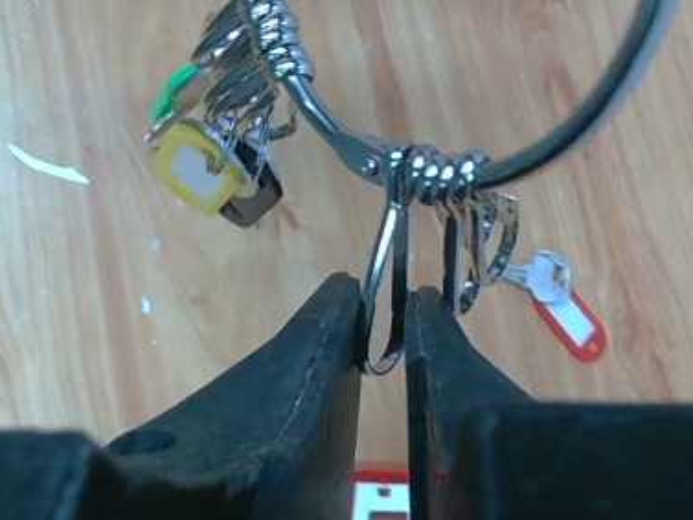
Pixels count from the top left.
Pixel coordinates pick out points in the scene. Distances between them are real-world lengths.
1. What is the direct line distance between the point at 493,19 and the point at 313,473? Tell me briefly.
34.8 cm
2. Tell me the distance from the camera to the point at 223,316. Answer in a sentence.
I'd estimate 35.0 cm.
3. How far off is the point at 471,54 from whoever took this picture? Answer in a sentence.
The camera is 39.1 cm from the point at 471,54.
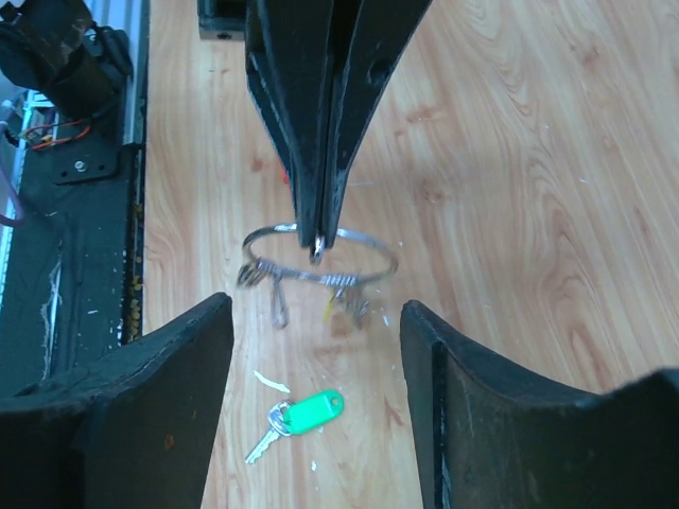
4. What is the direct line distance between the point at 460,145 and the point at 417,102? Tell me briefly.
6.6 cm
5. Tell me the distance from the camera to the point at 203,63. Answer in a sentence.
I'd estimate 50.4 cm.
6. How far off is the point at 646,24 from whoever took this picture? Answer in a sentence.
The camera is 46.5 cm from the point at 646,24.
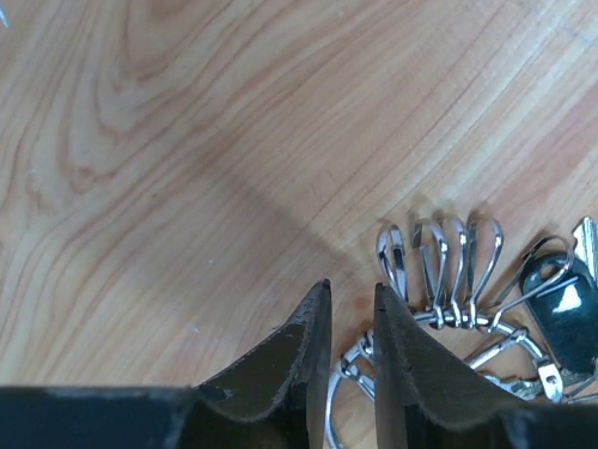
7. What is the direct line distance between the point at 31,26 and the point at 400,121? Tell me briefly.
10.1 cm
8. Tell me the distance from the camera to the point at 66,228. Answer in a sentence.
I'd estimate 16.6 cm.
9. How far off is the point at 31,26 from whoever took this picture? Answer in a sentence.
The camera is 14.5 cm from the point at 31,26.
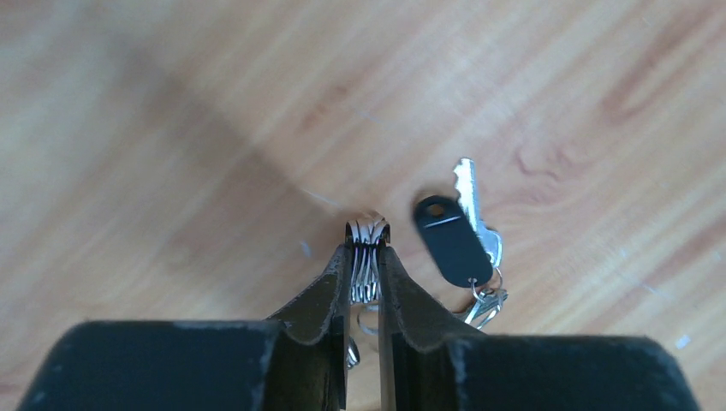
10. What is the direct line distance between the point at 570,241 and the point at 25,104? Tell me briefly.
21.3 cm
11. Tell me the distance from the camera to the point at 270,63. Answer in a sentence.
I'd estimate 12.2 cm.
12. How far off is the point at 249,37 from whoever took this picture? Answer in a sentence.
The camera is 11.8 cm from the point at 249,37.
